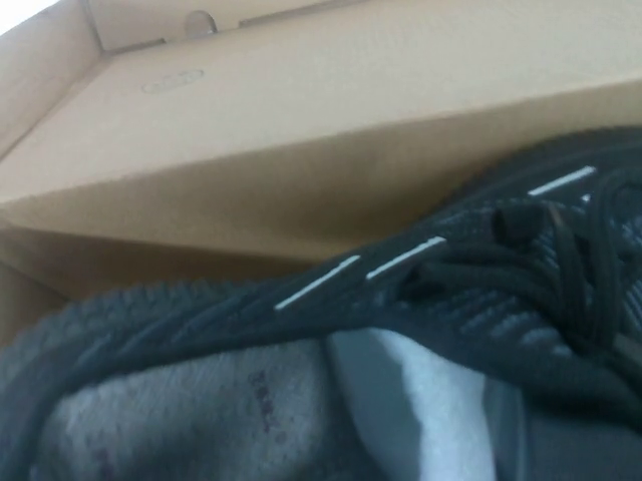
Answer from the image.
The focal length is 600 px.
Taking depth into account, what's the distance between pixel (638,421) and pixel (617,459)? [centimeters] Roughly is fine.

2 cm

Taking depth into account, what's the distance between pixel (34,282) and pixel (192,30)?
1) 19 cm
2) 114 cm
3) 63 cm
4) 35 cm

1)

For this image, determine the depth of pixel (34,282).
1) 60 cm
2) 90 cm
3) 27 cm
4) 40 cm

3)

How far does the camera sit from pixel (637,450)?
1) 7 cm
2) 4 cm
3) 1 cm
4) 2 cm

1)

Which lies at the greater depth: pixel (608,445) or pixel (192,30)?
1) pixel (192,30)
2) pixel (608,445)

1)

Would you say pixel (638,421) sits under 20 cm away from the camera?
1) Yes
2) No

1)

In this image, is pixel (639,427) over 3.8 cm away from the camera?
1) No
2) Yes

2)

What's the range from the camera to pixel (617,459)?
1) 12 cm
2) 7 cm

2)

